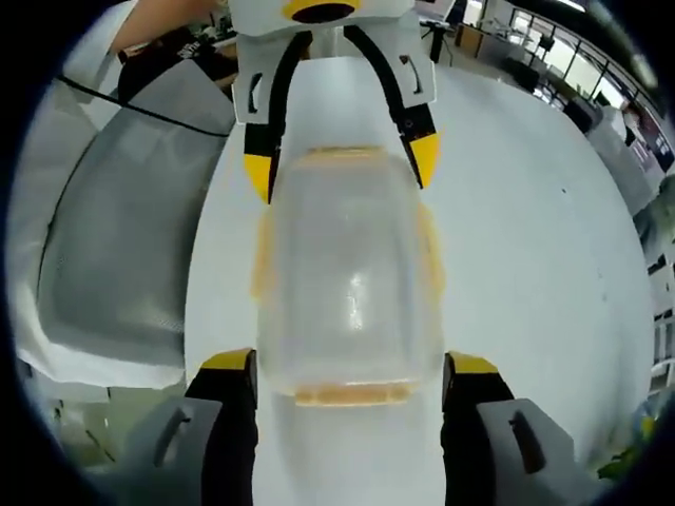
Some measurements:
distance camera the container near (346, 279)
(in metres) 0.128 metres or so.
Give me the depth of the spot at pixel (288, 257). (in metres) It's about 0.135 metres away.
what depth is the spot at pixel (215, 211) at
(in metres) About 0.242 metres from the camera.
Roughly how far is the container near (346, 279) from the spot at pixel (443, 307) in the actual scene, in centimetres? Best guess: 11.9 centimetres.
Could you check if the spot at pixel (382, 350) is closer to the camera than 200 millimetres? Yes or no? Yes
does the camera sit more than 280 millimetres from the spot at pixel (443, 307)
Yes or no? No
